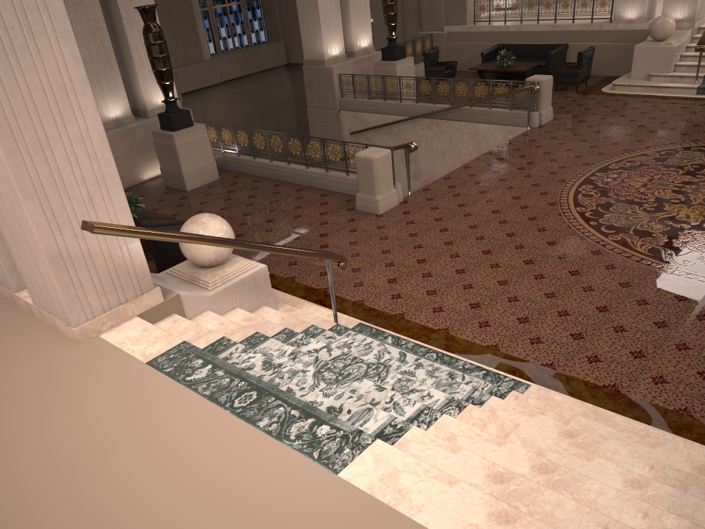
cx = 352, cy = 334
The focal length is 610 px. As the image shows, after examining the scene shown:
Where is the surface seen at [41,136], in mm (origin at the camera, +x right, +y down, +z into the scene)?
(-1997, -1272, 3896)

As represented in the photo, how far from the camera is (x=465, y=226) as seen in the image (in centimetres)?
791

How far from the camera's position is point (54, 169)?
401 centimetres

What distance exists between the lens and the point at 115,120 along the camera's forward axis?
35.1ft

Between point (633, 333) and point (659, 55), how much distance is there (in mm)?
9932

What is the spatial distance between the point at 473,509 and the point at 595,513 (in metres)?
0.61

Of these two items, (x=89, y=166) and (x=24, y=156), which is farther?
(x=89, y=166)

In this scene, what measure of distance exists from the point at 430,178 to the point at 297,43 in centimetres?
1035

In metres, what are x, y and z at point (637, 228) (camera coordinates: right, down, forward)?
(3.45, -1.28, 7.34)

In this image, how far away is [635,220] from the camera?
24.7 feet

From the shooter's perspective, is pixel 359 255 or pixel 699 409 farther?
pixel 359 255

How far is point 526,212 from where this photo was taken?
318 inches

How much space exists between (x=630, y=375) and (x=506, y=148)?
655 centimetres

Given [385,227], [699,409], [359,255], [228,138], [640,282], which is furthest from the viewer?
[228,138]

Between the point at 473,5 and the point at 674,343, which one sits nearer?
the point at 674,343

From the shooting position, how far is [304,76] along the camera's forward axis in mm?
14512

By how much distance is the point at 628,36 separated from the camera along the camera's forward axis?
13.8 m

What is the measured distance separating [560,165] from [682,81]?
526cm

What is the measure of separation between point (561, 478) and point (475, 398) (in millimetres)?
1101

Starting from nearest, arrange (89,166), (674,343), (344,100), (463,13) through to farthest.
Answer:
(89,166) < (674,343) < (344,100) < (463,13)

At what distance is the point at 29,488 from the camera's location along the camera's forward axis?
3.25 metres

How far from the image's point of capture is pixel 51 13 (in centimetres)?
374

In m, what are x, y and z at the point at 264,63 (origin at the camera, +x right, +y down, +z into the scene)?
(-2.96, -9.12, 20.46)
